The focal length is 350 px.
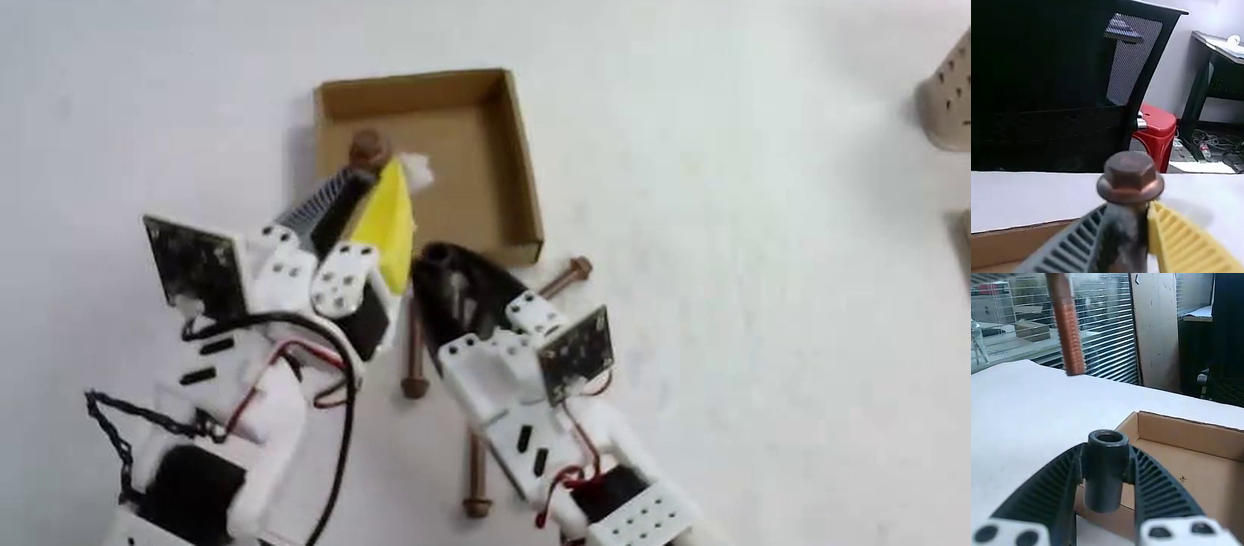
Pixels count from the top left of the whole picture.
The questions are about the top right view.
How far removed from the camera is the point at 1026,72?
0.747m

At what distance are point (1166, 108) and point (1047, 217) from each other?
192.5 cm

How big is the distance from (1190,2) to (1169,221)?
210.6 centimetres

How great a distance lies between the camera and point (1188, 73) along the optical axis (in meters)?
2.201

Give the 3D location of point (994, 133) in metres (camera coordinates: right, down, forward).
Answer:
(-0.245, -0.008, 0.807)

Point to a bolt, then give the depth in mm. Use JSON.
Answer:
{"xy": [1130, 179], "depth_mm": 112}

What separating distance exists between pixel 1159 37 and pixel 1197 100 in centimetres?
141.4

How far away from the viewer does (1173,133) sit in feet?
5.290

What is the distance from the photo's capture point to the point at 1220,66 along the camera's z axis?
1.964m

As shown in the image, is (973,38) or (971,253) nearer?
(971,253)

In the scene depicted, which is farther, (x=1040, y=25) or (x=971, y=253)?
(x=1040, y=25)

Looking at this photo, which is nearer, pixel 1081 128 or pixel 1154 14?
pixel 1154 14

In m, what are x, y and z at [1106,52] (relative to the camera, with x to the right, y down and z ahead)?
(-0.002, -0.179, 0.757)

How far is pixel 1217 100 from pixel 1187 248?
2313 mm

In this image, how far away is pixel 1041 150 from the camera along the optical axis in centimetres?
86.4

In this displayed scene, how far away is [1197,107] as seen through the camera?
2105 millimetres

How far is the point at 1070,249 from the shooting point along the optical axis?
10.1 cm

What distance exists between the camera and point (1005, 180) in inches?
19.71
